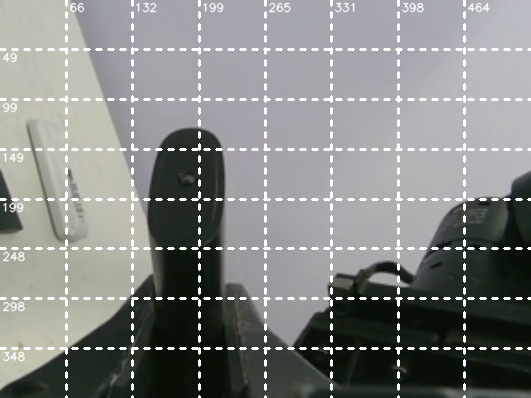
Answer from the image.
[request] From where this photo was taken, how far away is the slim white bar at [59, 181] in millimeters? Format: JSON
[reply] {"answer_mm": 525}
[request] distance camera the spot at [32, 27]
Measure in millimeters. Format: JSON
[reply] {"answer_mm": 623}
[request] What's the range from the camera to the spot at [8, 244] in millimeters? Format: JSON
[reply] {"answer_mm": 431}
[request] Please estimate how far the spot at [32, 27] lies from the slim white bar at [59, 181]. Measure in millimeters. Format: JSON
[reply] {"answer_mm": 227}
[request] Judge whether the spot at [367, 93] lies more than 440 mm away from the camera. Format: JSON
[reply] {"answer": true}
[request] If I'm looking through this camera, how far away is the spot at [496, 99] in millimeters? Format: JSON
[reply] {"answer_mm": 810}
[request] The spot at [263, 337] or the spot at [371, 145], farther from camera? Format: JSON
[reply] {"answer": "spot at [371, 145]"}
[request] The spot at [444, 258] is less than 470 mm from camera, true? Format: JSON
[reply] {"answer": true}
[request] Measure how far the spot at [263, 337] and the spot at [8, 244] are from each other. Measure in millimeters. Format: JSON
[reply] {"answer_mm": 401}
